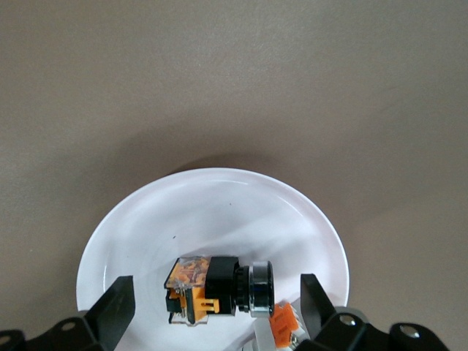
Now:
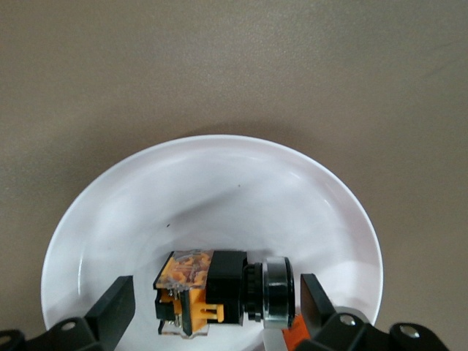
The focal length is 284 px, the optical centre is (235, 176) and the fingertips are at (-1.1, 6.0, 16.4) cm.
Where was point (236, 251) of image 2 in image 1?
[229, 257]
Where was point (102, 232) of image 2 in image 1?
[121, 244]
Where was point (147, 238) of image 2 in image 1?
[157, 247]
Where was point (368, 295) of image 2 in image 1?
[338, 289]
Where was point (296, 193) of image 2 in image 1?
[277, 209]
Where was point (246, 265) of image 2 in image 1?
[238, 267]
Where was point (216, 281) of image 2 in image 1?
[212, 281]
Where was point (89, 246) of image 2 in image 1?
[111, 255]
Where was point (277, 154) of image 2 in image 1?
[260, 180]
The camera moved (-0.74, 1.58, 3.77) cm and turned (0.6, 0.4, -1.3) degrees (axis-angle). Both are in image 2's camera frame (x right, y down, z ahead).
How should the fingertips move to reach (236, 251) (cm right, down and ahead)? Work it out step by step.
Same point in image 1: (229, 257)
Lens distortion: small
Without the rotation = (229, 257) rotated by (-0.6, -0.4, 1.3) degrees = (225, 260)
Disparity in x = 225 - 236 = -11 px
Pixels from centre = 225 - 235 = -10 px
Depth = (focal length * move right - pixels from centre * move ahead) / disparity = (284 * (-0.74) - (-10) * 3.77) / (-11) = (-210.16 - (-37.7)) / (-11) = -172.46 / (-11) = 15.7 cm
Right of the camera = (x - centre x) * depth / focal length = (236 - 235) * 15.7 / 284 = 0.1 cm
Down from the camera = (y - centre y) * depth / focal length = (251 - 176) * 15.7 / 284 = 4.1 cm
Offset = (right, down, depth) - fingertips = (0.1, 4.1, 15.7) - (-1.1, 6.0, 16.4) = (1.2, -1.9, -0.7) cm
If I closed now, would that point be between the fingertips? no
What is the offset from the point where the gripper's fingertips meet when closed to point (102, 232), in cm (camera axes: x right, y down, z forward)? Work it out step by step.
Same point in image 1: (121, 244)
Lens distortion: small
Without the rotation = (121, 244) rotated by (-0.6, -0.4, 1.3) degrees = (117, 245)
Disparity in x = 117 - 102 = 15 px
Pixels from centre = 117 - 235 = -118 px
Depth = (focal length * move right - pixels from centre * move ahead) / disparity = (284 * (-0.74) - (-118) * 3.77) / 15 = (-210.16 - (-444.86)) / 15 = 234.7 / 15 = 15.6 cm
Right of the camera = (x - centre x) * depth / focal length = (102 - 235) * 15.6 / 284 = -7.3 cm
Down from the camera = (y - centre y) * depth / focal length = (232 - 176) * 15.6 / 284 = 3.1 cm
Offset = (right, down, depth) - fingertips = (-7.3, 3.1, 15.6) - (-1.1, 6.0, 16.4) = (-6.2, -2.9, -0.8) cm
If I closed now, would that point be between the fingertips? no
